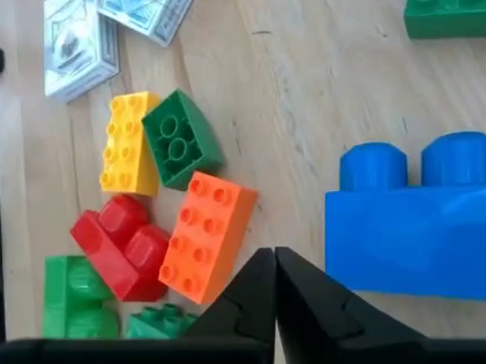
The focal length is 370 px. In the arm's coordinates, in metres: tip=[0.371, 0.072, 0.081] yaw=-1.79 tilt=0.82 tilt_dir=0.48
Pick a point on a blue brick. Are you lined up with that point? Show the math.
Blue brick: pixel (425, 225)
Spot straight below the gripper: (351, 271)
Error right in the image ~ 0.037 m
Error up in the image ~ 0.013 m
Image right, in the arm's axes = (cos(yaw), sin(yaw)) = (cos(-1.79), sin(-1.79)) = (-0.217, -0.976)
Image up, in the arm's axes = (-sin(yaw), cos(yaw)) = (0.976, -0.217)
Move = error right * image right + error up * image up = 0.037 * (-0.217, -0.976) + 0.013 * (0.976, -0.217) = (0.005, -0.039) m
Goal = tip + move = (0.371, 0.072) + (0.005, -0.039) = (0.376, 0.033) m
Distance to move = sqrt(0.005**2 + (-0.039)**2) = 0.039 m
Lined up (within 0.02 m)? 0.039 >= 0.02, so no
